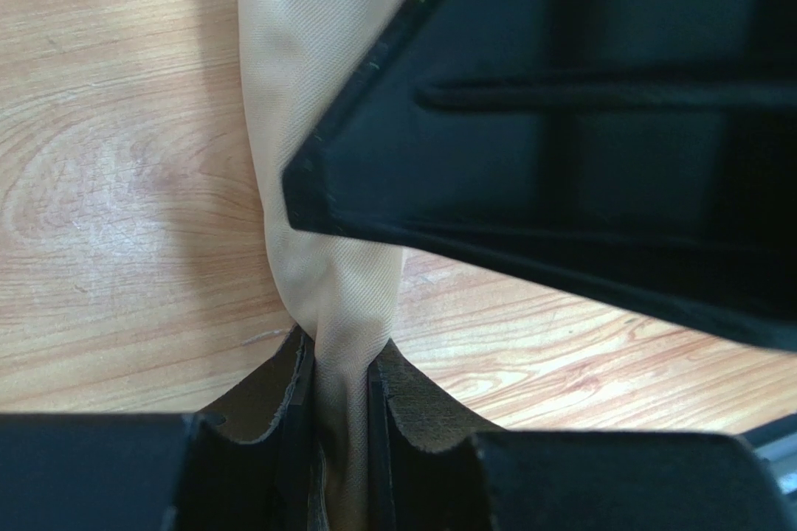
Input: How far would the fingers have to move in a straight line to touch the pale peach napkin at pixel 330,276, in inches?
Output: Looks like 1.4 inches.
